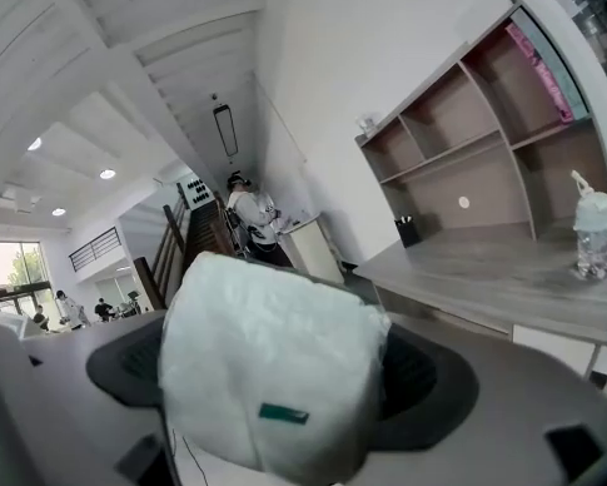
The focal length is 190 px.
How far off is the spot at <220, 188> from the spot at <265, 134>?
Options: 288 centimetres | 567 centimetres
288 centimetres
closer to camera: the spot at <249, 89> or the spot at <125, 206>?
Options: the spot at <125, 206> | the spot at <249, 89>
the spot at <249, 89>
Range to the spot at <198, 115>?
Options: 192 centimetres | 131 centimetres
192 centimetres
